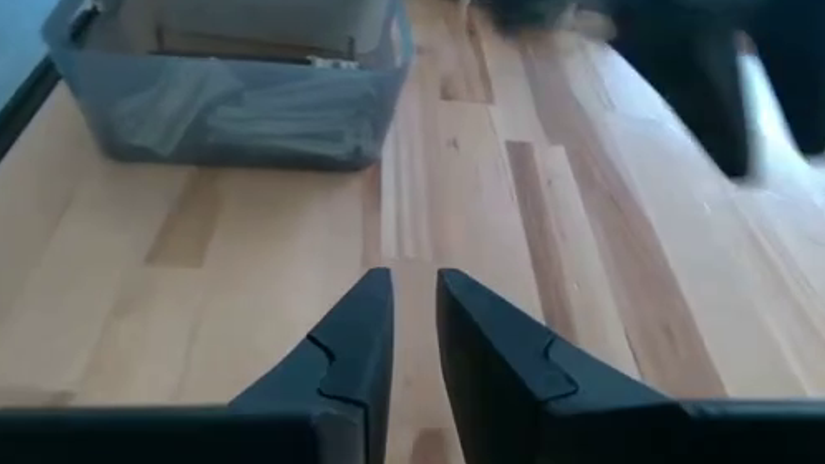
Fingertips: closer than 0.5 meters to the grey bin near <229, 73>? Yes
